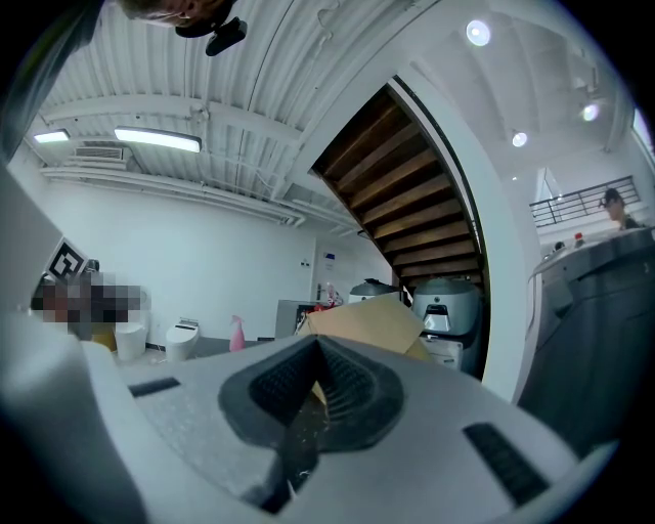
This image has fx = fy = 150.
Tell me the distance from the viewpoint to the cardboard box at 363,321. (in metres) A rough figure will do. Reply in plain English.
The distance between the lens and the cardboard box at 363,321 is 0.51 m.

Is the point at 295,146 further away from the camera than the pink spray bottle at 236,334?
yes

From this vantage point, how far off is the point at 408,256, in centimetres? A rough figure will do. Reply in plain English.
The z-distance from the camera to the point at 408,256 is 206 cm.

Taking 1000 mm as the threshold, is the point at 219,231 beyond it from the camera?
yes

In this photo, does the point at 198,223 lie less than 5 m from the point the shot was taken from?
yes

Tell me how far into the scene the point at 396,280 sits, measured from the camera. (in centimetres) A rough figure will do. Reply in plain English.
The distance between the lens and the point at 396,280 is 241 cm.

